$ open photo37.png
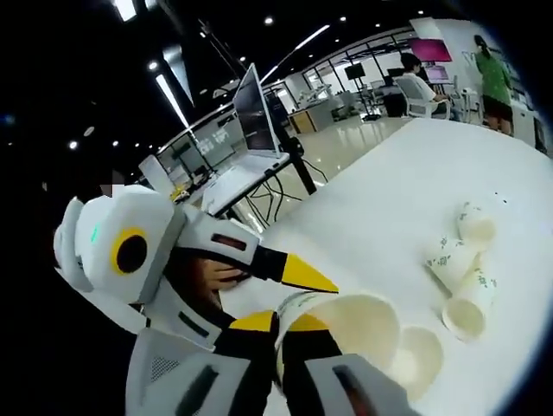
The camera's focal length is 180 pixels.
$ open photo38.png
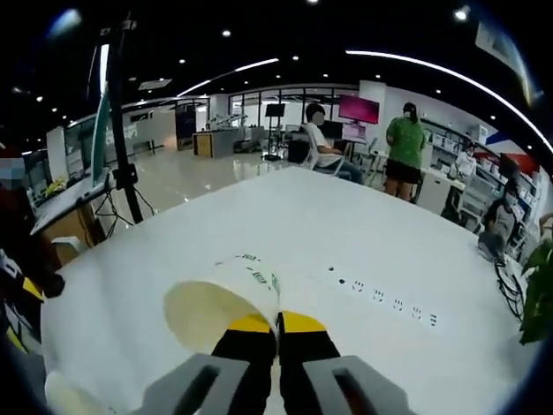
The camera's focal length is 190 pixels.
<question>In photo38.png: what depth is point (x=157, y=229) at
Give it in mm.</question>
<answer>422</answer>
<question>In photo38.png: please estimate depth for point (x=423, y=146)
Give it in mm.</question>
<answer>1443</answer>
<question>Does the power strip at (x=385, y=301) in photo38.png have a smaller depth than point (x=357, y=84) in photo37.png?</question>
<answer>Yep</answer>
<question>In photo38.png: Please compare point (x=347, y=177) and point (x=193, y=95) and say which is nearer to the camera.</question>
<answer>point (x=347, y=177)</answer>
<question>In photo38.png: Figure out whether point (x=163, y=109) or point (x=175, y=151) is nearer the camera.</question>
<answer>point (x=163, y=109)</answer>
